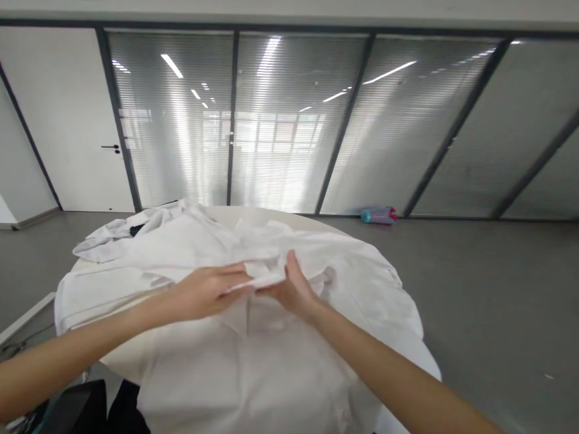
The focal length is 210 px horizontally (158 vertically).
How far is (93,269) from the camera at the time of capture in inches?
15.00

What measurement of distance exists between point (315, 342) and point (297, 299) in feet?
0.28

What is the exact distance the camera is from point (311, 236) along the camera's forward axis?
2.304ft

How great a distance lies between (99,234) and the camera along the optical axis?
0.52 meters

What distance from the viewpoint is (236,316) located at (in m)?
0.35

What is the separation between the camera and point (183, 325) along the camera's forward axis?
31.3 centimetres

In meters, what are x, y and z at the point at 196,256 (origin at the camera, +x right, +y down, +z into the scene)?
(-0.174, 0.101, 0.373)

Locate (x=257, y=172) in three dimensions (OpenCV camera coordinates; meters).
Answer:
(-0.745, -1.398, 5.022)

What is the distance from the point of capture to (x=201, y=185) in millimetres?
5163

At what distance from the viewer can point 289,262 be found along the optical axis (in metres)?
0.38

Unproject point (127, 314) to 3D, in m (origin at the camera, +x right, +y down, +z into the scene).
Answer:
(-0.192, 0.159, 0.218)

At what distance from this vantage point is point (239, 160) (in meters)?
4.78

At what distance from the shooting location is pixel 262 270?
0.37 m
